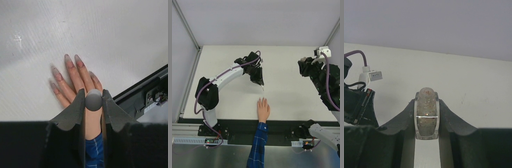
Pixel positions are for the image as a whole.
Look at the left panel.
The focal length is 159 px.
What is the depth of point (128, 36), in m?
0.313
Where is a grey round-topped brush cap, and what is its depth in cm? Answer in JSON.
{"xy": [93, 100], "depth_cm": 12.2}
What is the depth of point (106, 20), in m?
0.267
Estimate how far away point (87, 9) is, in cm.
23.8
